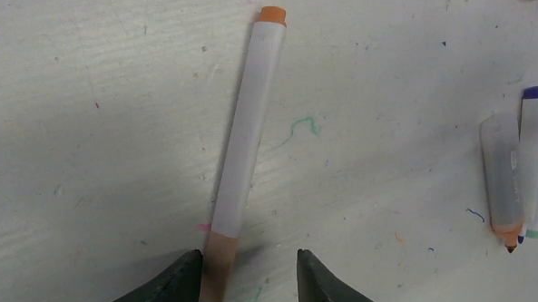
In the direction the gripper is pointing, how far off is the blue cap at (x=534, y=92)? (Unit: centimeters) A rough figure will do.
Looks like 12 centimeters.
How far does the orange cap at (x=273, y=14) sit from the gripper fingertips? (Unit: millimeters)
Around 99 millimeters, I'd say.
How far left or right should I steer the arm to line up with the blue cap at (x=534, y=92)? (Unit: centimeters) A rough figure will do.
Close to 18 centimeters to the right.
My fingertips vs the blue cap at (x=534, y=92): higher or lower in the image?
In the image, the fingertips appear lower than the blue cap at (x=534, y=92).
